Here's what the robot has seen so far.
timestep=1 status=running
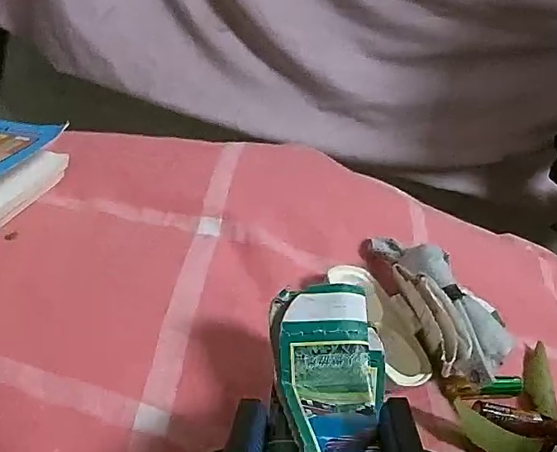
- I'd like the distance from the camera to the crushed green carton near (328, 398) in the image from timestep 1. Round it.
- Roughly 12 cm.
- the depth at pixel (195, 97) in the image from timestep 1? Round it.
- The camera is 92 cm from pixel (195, 97) in the image from timestep 1.
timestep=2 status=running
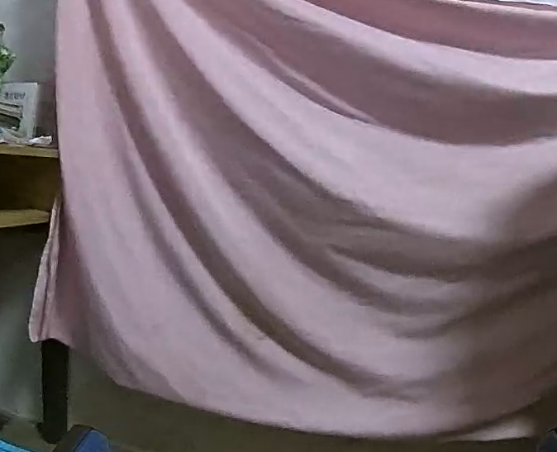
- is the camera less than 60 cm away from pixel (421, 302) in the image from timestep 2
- no
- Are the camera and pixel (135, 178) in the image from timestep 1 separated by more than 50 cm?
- no
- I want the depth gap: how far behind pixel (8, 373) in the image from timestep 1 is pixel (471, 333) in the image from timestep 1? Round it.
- About 6 cm further away.
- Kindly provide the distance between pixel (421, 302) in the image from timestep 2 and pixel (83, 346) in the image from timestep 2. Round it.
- Straight line: 71 cm.
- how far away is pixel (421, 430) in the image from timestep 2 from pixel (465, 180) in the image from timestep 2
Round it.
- My estimate is 52 cm.
